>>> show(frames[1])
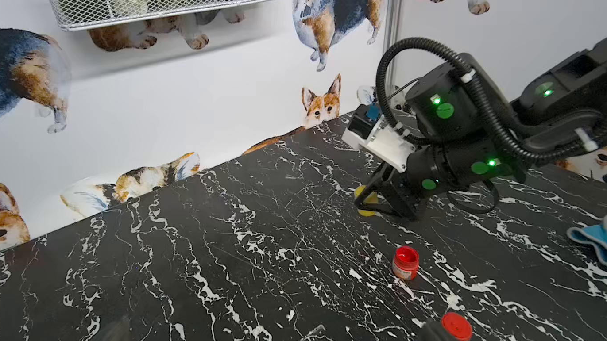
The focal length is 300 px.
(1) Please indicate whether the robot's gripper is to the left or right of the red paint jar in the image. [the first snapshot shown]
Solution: left
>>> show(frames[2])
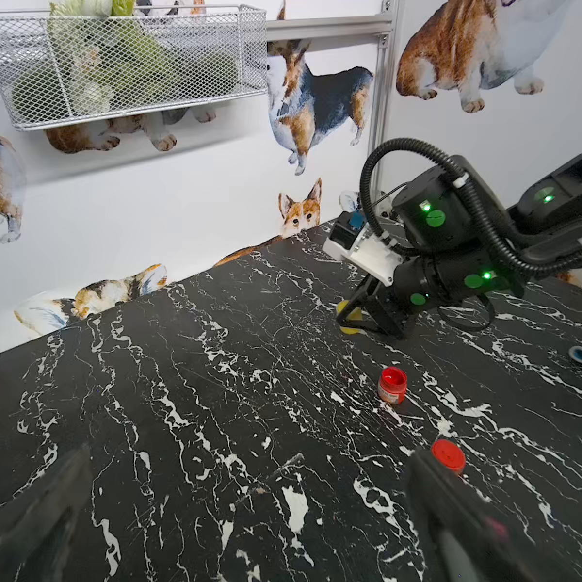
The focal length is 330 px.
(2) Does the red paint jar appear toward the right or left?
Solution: right
